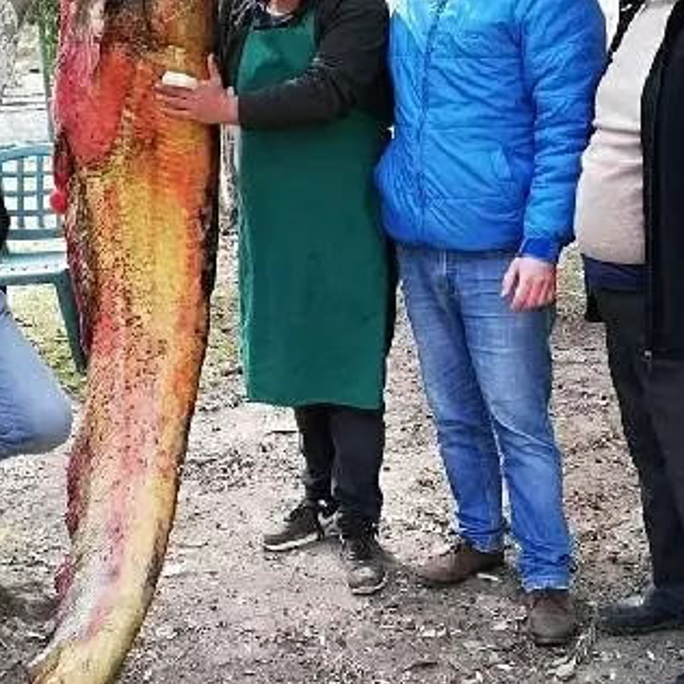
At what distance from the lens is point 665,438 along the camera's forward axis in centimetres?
319

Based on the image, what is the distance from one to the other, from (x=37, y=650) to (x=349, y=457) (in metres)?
1.07

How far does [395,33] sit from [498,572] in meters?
1.64

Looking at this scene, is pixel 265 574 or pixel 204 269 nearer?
pixel 204 269

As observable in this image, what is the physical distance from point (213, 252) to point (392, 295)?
0.93m

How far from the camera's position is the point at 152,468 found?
3.03m

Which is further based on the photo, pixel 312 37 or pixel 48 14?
pixel 48 14

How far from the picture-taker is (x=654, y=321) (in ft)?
9.99

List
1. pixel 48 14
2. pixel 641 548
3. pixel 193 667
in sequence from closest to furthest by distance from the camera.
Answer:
pixel 193 667 → pixel 641 548 → pixel 48 14

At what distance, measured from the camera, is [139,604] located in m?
2.96

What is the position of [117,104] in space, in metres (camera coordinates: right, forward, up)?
(-0.49, 2.90, 0.52)

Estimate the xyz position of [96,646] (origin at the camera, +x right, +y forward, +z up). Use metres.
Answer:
(-0.55, 2.97, -0.69)

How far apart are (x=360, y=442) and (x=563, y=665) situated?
2.86 feet

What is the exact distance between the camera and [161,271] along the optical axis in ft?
9.92

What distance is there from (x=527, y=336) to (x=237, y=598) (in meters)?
1.18

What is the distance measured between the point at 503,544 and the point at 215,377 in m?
2.65

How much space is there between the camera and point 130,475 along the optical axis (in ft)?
9.89

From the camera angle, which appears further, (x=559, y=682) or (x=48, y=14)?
(x=48, y=14)

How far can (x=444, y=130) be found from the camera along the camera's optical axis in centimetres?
341

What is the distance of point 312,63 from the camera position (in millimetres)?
3427

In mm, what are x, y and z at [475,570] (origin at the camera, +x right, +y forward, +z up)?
(398, 3998, -685)

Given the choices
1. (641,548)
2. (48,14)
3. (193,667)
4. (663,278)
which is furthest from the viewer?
(48,14)

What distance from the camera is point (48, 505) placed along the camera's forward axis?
477cm
